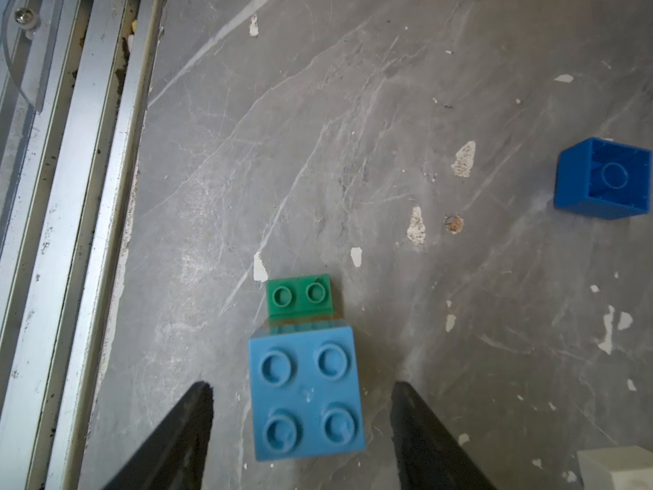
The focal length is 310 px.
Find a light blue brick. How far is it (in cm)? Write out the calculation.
Pixel: (305, 396)
Edge pixels: (252, 395), (359, 384)
Size in pixels = sqrt((359 - 252)^2 + (395 - 384)^2) = 108 px
True size: about 3.1 cm
Distance = focal length * true size / size in pixels = 310 * 3.1 / 108 = 8.9 cm
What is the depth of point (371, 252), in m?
0.17
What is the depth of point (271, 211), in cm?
17.7
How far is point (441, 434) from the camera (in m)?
0.07
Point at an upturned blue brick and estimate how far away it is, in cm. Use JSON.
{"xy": [604, 179], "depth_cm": 15.9}
